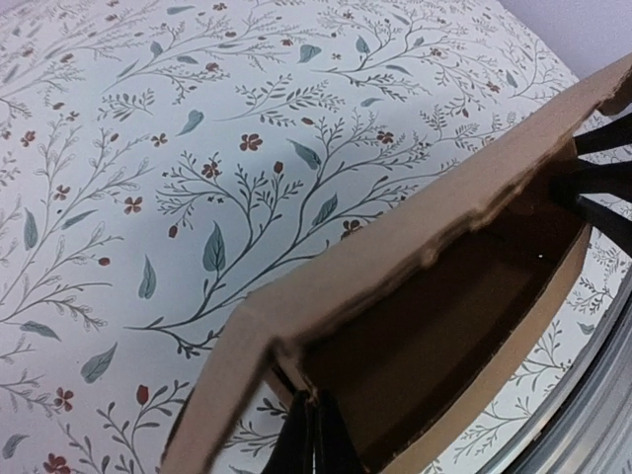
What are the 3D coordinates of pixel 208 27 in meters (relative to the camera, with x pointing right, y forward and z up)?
(-0.104, 0.284, 0.205)

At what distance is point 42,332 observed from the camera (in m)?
0.158

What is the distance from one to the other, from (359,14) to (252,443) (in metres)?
0.415

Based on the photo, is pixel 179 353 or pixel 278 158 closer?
pixel 179 353

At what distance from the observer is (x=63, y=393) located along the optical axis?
0.147m

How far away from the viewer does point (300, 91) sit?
262 millimetres

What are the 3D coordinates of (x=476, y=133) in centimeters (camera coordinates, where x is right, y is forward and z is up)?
(15.1, 27.8, 9.1)

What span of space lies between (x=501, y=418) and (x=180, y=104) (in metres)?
0.331

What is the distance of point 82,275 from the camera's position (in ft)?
0.581

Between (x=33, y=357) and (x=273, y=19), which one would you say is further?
(x=273, y=19)

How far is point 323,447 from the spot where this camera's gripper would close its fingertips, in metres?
0.029

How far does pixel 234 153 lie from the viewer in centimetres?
22.8

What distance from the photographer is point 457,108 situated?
0.944 feet

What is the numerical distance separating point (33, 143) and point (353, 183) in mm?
264

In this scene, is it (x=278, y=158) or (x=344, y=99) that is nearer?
(x=278, y=158)

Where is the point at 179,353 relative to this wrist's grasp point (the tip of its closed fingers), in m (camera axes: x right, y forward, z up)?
(-0.076, 0.079, -0.016)

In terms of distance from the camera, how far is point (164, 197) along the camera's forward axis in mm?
207

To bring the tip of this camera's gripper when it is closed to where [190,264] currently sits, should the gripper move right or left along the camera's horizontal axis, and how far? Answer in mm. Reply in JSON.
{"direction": "left", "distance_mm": 74}

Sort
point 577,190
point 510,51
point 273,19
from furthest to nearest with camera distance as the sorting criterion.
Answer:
point 510,51
point 273,19
point 577,190

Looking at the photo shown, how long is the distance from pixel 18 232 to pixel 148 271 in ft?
0.376

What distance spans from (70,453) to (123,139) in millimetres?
218

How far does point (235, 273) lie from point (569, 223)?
20.3 centimetres

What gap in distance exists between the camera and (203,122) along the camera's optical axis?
0.770 feet

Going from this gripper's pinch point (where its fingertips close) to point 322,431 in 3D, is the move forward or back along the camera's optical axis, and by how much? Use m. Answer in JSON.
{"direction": "back", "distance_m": 0.022}

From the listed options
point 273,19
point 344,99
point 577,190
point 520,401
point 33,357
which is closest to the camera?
point 577,190

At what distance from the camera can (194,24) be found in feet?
0.929

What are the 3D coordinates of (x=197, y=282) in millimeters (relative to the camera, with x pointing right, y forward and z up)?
(-68, 189, -30)
